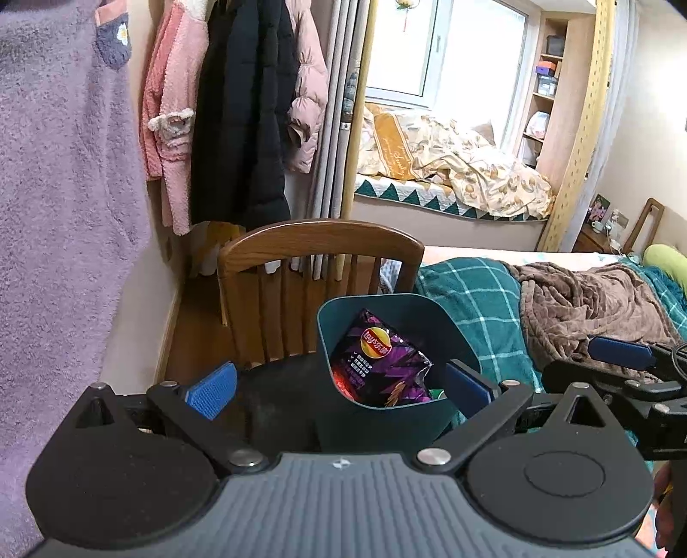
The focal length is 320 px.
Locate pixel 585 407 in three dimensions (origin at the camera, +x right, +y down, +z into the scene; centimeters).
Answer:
(7.4, 3.7, 7.1)

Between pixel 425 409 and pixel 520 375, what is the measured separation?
1.288 ft

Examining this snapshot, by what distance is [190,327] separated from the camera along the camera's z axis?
1.38 meters

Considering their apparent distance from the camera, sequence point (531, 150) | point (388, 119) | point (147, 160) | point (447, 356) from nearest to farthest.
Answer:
1. point (447, 356)
2. point (147, 160)
3. point (388, 119)
4. point (531, 150)

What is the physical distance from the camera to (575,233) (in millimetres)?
1899

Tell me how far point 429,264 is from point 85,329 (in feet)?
2.94

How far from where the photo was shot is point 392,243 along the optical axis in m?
0.69

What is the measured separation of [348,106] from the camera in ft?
4.02

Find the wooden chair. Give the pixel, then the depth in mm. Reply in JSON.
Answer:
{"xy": [321, 245], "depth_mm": 674}

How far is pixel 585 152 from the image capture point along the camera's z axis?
1.55m

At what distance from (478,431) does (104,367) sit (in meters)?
0.89

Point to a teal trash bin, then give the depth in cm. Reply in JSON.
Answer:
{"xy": [455, 335], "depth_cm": 49.1}

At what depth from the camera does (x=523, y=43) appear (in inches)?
70.51

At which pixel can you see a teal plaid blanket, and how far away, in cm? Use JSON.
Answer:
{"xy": [468, 291], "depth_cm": 79.0}

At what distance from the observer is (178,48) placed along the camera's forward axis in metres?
0.70

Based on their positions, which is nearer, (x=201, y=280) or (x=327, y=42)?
(x=327, y=42)

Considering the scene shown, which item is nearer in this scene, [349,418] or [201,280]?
[349,418]

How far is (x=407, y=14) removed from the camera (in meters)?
1.61

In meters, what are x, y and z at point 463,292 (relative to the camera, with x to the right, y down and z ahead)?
(0.319, 0.018, 0.788)

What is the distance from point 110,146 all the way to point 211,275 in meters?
1.26
